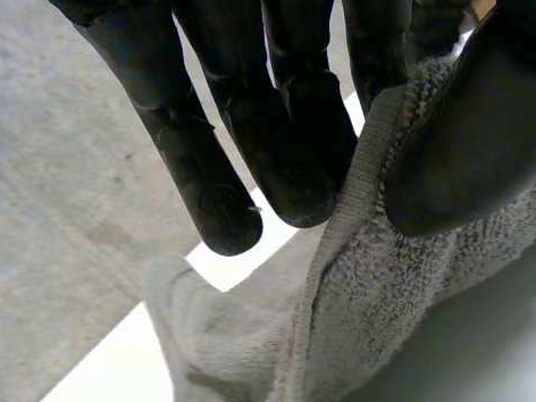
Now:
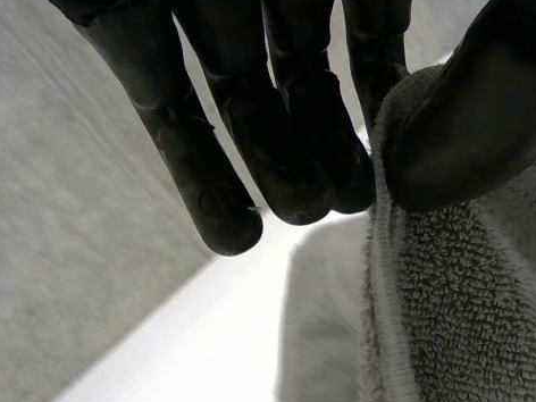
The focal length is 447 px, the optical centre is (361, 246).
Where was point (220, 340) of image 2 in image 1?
[137, 382]
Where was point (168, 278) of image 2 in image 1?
[95, 325]
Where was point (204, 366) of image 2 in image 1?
out of view
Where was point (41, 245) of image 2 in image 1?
out of view
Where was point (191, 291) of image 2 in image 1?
[118, 335]
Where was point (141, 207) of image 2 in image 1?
[61, 258]
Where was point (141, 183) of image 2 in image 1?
[60, 235]
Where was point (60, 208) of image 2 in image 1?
out of view
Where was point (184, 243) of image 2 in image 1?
[110, 289]
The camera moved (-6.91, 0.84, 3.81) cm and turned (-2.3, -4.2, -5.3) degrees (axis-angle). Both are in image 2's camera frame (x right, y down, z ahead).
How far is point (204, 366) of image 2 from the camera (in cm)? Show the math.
Match in image 1: out of view, so can't triangulate
Depth ≈ 41.6 cm
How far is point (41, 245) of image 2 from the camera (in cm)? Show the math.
Match in image 1: out of view, so can't triangulate
Depth ≈ 52.9 cm
